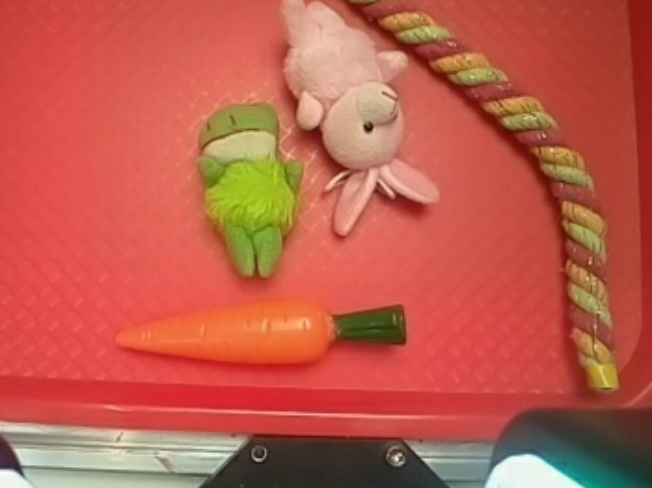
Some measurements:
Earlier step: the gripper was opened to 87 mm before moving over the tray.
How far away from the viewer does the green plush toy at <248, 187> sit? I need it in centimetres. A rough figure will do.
26 cm
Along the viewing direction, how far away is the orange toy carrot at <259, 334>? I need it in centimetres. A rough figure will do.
26 cm
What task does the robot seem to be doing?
It seems to be picking up or sorting toys on a red tray.
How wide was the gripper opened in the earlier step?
The gripper was opened to 87 mm.
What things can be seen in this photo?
Pink bunny, green frog, carrot, twisted rope, red tray, gripper parts
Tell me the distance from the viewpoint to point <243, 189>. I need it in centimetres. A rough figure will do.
26 cm
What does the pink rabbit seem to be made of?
Soft plush fabric
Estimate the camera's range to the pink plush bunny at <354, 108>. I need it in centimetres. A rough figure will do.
27 cm
